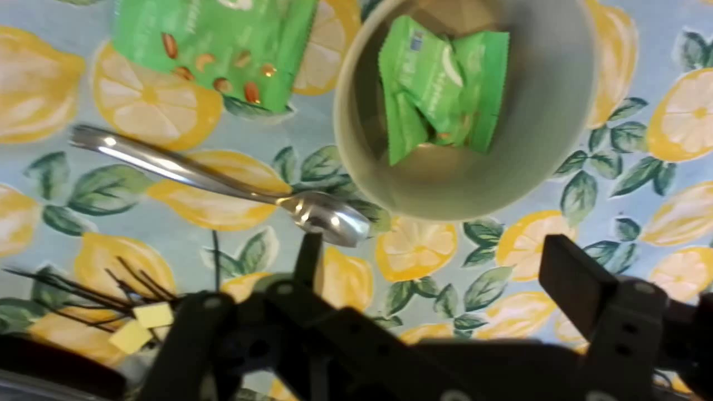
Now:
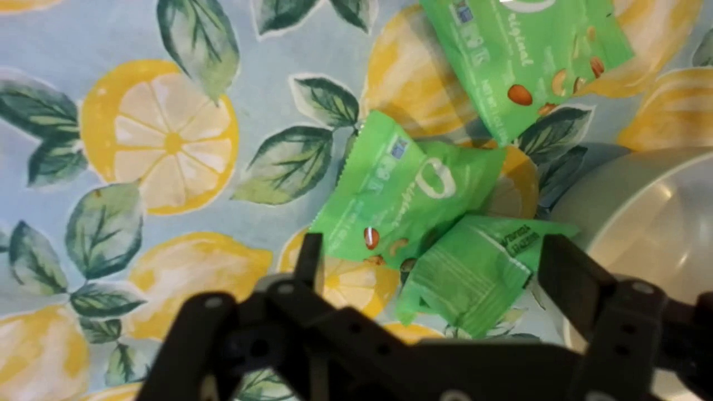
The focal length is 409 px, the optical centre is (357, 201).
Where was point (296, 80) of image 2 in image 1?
out of view
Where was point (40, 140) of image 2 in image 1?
out of view
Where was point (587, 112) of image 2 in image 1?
out of view
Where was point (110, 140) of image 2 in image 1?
out of view
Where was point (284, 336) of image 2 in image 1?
on the gripper
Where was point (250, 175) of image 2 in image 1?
out of view
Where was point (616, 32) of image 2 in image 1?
out of view
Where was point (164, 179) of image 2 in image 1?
out of view
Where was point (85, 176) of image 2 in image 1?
out of view
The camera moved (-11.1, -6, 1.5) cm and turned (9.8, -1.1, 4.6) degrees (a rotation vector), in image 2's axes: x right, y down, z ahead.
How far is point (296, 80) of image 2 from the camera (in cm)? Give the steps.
Same point in image 1: out of view, so can't triangulate
Depth ≈ 20.7 cm
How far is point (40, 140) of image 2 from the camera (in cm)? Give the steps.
Same point in image 1: out of view, so can't triangulate
Depth ≈ 19.9 cm
